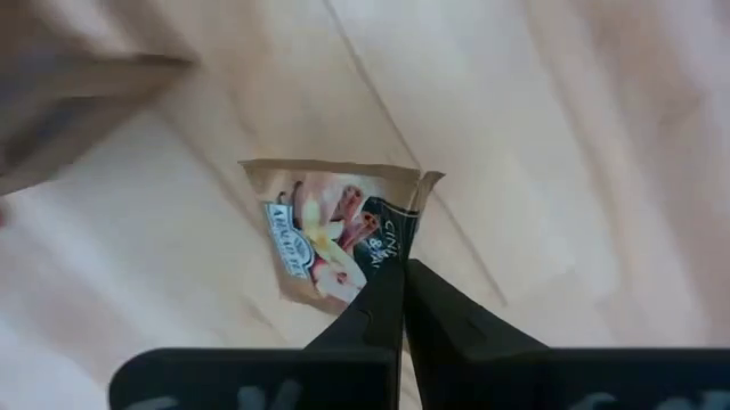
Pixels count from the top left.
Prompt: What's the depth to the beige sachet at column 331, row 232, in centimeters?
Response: 13.7 cm

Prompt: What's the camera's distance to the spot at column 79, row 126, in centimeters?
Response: 13.5 cm

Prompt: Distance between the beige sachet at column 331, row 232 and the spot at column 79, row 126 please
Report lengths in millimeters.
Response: 101 mm

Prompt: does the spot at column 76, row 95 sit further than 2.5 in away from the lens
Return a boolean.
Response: true

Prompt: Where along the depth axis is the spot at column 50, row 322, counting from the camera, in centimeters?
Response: 16.3 cm

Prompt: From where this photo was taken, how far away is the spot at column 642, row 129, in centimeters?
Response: 15.2 cm

